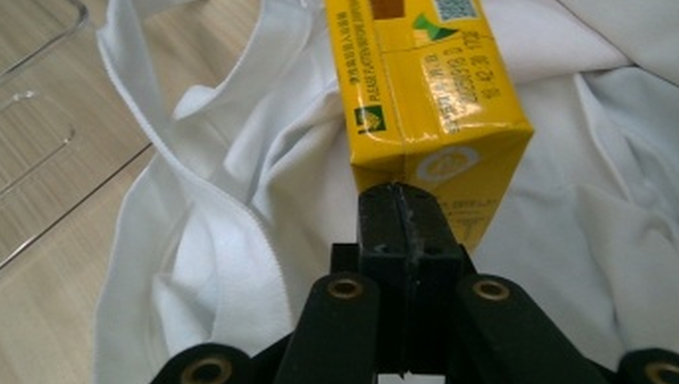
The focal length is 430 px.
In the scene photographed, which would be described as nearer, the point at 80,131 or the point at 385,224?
the point at 385,224

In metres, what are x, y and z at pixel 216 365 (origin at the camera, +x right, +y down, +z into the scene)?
(-0.017, 0.023, 0.059)

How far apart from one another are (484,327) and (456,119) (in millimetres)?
56

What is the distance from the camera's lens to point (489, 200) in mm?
112

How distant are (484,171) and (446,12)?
0.043m

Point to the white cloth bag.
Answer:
(230, 194)

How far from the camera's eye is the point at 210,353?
0.061 m

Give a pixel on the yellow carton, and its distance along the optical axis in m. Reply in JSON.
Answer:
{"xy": [426, 78], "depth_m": 0.107}

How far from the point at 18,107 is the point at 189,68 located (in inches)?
4.11

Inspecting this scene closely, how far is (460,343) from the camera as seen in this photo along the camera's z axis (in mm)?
68

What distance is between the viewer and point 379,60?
0.110 m

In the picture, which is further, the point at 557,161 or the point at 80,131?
the point at 80,131

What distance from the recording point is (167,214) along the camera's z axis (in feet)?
0.622

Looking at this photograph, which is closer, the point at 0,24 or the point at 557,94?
the point at 557,94

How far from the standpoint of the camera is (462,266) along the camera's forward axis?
0.239ft

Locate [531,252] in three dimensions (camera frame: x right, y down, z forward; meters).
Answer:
(0.082, 0.026, 0.181)

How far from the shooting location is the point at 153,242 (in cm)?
18.1

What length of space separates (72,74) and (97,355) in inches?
7.87

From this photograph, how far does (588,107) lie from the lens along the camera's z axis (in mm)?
182
